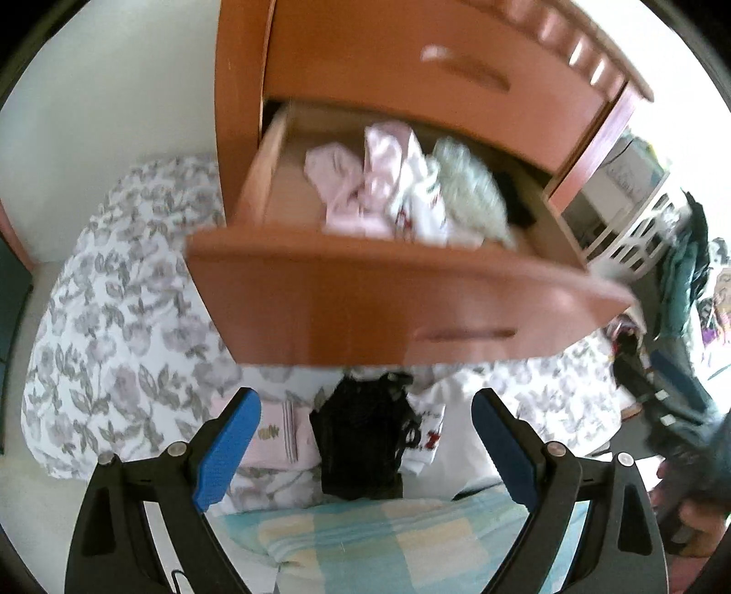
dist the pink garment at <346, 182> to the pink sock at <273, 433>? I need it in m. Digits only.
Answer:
0.285
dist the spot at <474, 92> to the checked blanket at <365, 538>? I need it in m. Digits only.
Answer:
0.409
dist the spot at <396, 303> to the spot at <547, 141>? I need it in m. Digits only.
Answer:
0.299
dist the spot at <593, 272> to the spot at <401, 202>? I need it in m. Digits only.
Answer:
0.760
